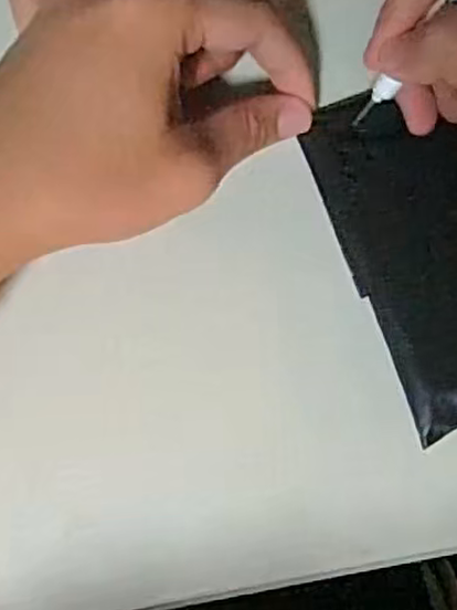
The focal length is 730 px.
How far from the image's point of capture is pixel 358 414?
27.8 centimetres

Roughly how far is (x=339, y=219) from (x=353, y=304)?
34mm

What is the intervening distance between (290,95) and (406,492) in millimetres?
156

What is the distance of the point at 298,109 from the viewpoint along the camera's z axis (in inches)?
11.04

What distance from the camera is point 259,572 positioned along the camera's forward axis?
0.276m

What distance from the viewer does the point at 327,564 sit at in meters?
0.271

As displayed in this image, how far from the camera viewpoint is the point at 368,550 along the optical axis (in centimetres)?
26.8

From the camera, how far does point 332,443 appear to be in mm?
279

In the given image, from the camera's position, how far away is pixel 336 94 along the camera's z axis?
0.290 meters

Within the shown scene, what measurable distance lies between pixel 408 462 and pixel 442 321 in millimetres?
55

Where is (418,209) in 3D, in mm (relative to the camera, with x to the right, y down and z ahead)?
(72, -36, 268)

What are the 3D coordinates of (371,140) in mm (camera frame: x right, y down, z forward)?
(56, -64, 277)

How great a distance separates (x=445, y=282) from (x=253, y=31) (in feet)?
0.372

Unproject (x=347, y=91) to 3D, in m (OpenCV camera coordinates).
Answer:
(0.048, -0.086, 0.289)

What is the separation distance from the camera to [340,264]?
0.283 meters

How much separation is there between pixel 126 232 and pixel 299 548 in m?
0.133

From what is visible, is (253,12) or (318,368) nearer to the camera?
(253,12)

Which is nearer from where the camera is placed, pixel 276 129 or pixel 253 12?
pixel 253 12

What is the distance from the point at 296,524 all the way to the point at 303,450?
2.7cm

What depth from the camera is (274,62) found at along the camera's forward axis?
0.267 m

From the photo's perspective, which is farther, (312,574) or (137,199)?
(312,574)
